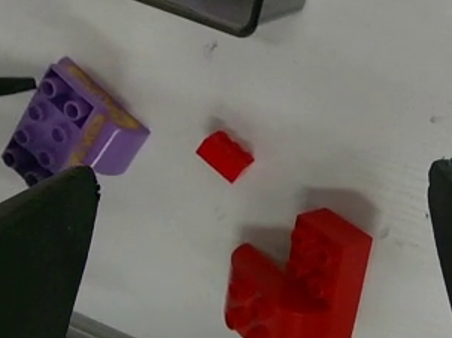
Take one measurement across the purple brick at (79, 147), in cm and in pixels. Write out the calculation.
Real size ≈ 5.7 cm
Edge pixels: (28, 104), (111, 175)
Size in pixels = √((111 - 28)² + (175 - 104)²) = 109 px
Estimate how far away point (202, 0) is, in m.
0.234
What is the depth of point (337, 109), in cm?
27.0
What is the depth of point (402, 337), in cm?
28.3
